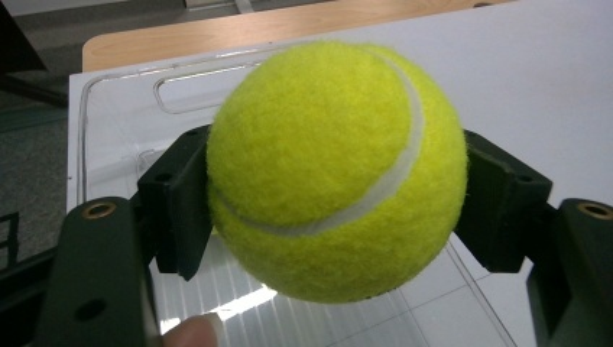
pixel x=187, y=291–pixel x=13, y=142 distance (m) = 1.265
pixel x=417, y=29–pixel x=545, y=58 distance (m) = 0.152
pixel x=62, y=36–pixel x=33, y=265 distance (m) = 1.813
nearest to cam (pixel x=62, y=36|pixel x=187, y=291) = pixel x=187, y=291
farther one between pixel x=13, y=142 and pixel x=503, y=216 = pixel x=13, y=142
nearer to lens (pixel x=545, y=58 / pixel x=33, y=265) = pixel x=33, y=265
estimated depth of pixel x=417, y=29 (m) = 0.386
